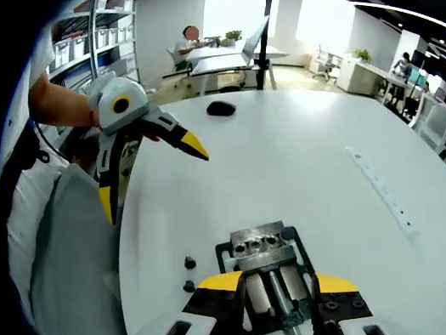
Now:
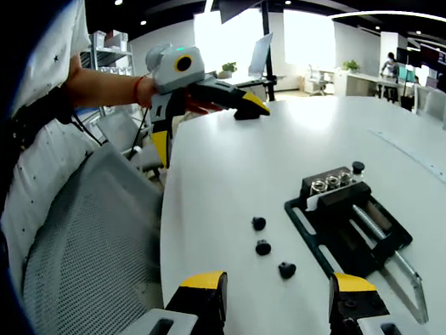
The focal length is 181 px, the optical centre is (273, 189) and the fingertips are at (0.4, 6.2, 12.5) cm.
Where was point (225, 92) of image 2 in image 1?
[166, 130]
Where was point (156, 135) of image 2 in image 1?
[101, 190]
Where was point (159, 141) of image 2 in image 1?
[104, 196]
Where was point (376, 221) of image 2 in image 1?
[291, 290]
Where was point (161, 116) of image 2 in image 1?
[106, 165]
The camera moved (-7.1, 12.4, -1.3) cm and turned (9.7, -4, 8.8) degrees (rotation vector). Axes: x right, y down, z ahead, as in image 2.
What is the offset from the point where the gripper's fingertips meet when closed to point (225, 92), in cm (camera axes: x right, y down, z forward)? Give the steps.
Same point in image 1: (166, 130)
Lens distortion: too large to triangulate
Estimated depth ≈ 23.7 cm
Right of the camera ≈ -7.3 cm
Down from the camera ≈ -14.6 cm
Offset = (right, down, depth) - fingertips = (-7.3, -14.6, 23.7) - (0.4, 6.2, 12.5) = (-7.7, -20.8, 11.2) cm
Would closing now pinch that exact spot? no
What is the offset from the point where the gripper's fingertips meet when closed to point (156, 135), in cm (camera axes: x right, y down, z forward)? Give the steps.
Same point in image 1: (101, 190)
Lens distortion: too large to triangulate
Estimated depth ≈ 17.7 cm
Right of the camera ≈ -14.1 cm
Down from the camera ≈ -6.5 cm
Offset = (right, down, depth) - fingertips = (-14.1, -6.5, 17.7) - (0.4, 6.2, 12.5) = (-14.5, -12.7, 5.2) cm
Would closing now pinch that exact spot? no
